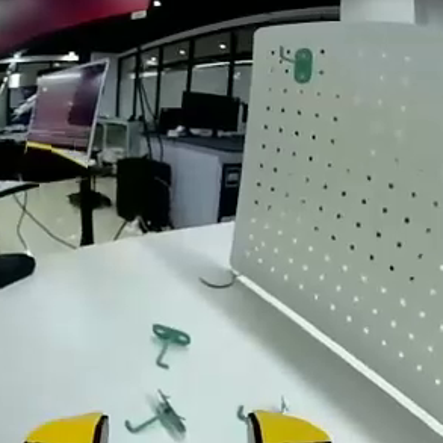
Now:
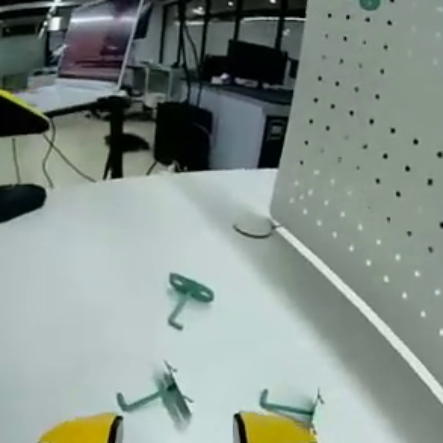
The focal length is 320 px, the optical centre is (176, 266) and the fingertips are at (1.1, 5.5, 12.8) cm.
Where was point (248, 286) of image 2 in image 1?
[219, 329]
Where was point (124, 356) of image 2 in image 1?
[120, 391]
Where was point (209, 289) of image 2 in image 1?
[186, 334]
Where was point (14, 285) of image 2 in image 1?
[21, 344]
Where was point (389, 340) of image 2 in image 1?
[351, 364]
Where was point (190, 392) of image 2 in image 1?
[182, 412]
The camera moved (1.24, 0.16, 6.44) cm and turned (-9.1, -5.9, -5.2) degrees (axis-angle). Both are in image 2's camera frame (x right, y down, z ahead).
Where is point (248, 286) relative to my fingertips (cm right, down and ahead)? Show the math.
Match in image 1: (219, 329)
Lens distortion: small
Without the rotation = (219, 329) rotated by (9.1, 5.9, 5.2) degrees = (248, 283)
Parallax in y = 283 - 286 = -3 px, too small to triangulate
Estimated depth ≈ 30.9 cm
Right of the camera ≈ 7.1 cm
Down from the camera ≈ 2.0 cm
From the fingertips = (right, down, depth) - fingertips = (7.1, 2.0, 30.9) - (1.1, 5.5, 12.8) = (6.0, -3.5, 18.1) cm
Between the fingers? no
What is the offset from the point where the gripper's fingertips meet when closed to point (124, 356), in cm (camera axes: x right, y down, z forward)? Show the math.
Match in image 1: (120, 391)
Lens distortion: too large to triangulate
Estimated depth ≈ 23.2 cm
Right of the camera ≈ -3.9 cm
Down from the camera ≈ 6.8 cm
From the fingertips = (right, down, depth) - fingertips = (-3.9, 6.8, 23.2) - (1.1, 5.5, 12.8) = (-5.0, 1.3, 10.4) cm
Between the fingers? no
